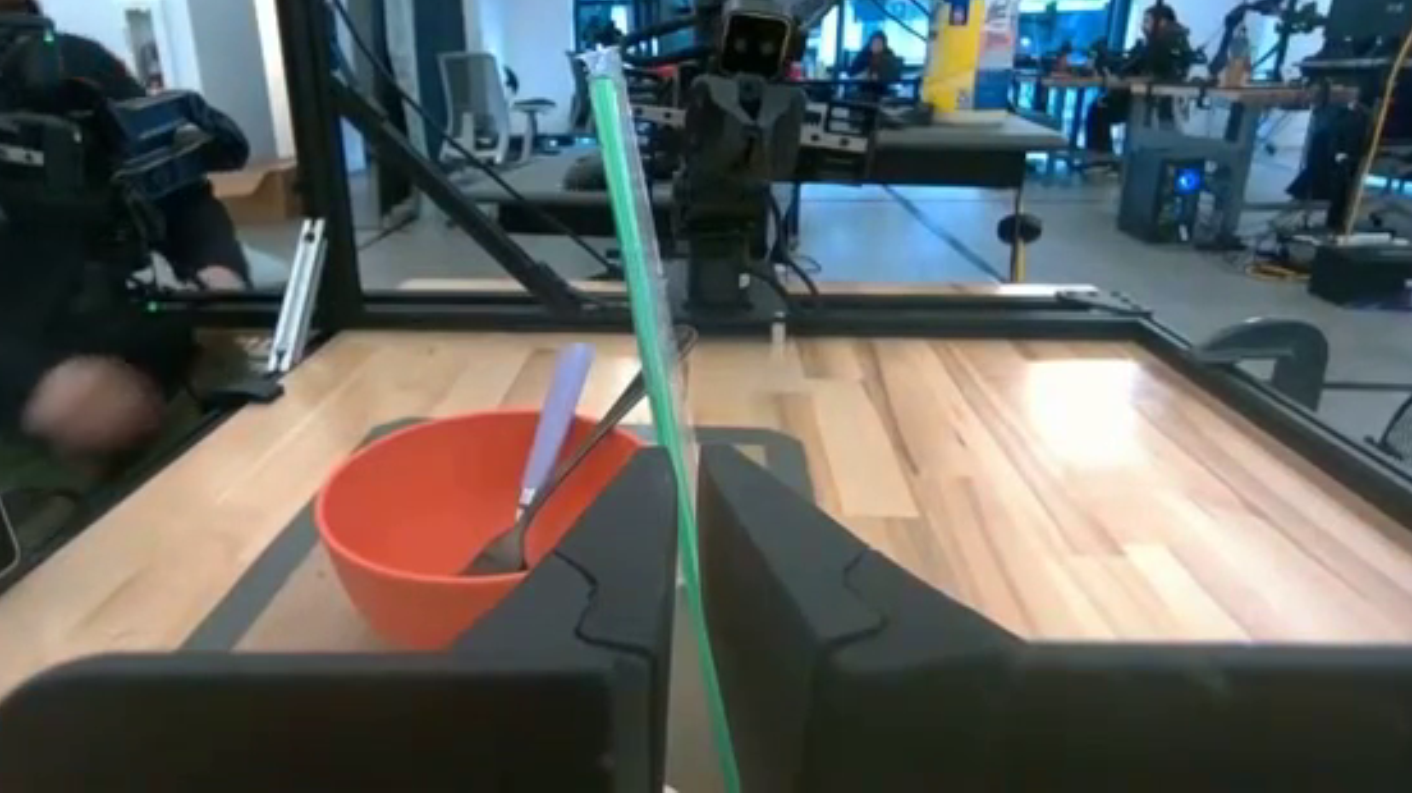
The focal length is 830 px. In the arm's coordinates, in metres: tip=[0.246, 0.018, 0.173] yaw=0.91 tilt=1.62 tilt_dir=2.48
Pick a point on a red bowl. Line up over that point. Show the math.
Red bowl: at (425, 523)
Going straight down, the gripper lands: below the image
Error right in the image ≈ -0.102 m
Error up in the image ≈ 0.257 m
Image right, in the arm's axes = (cos(yaw), sin(yaw)) = (cos(0.91), sin(0.91)) = (0.614, 0.790)
Image up, in the arm's axes = (-sin(yaw), cos(yaw)) = (-0.790, 0.614)
Move = error right × image right + error up × image up = -0.102 × (0.614, 0.790) + 0.257 × (-0.790, 0.614) = (-0.266, 0.077) m
Target = tip + move = (0.246, 0.018) + (-0.266, 0.077) = (-0.020, 0.095) m
Length of the move = √((-0.266)² + 0.077²) = 0.277 m
Lined up before the move (within 0.02 m)? 0.277 ≥ 0.02, so no
